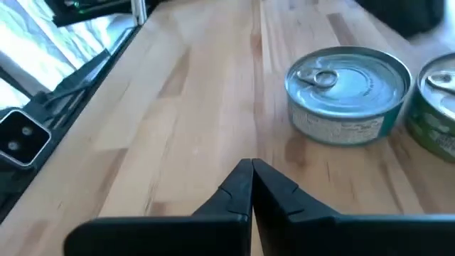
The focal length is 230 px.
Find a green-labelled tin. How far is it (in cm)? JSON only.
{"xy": [435, 107], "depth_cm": 14.1}
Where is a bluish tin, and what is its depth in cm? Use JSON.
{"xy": [348, 93], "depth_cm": 16.3}
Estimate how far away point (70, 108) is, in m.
0.281
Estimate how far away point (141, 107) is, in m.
0.262
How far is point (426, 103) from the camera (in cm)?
14.6
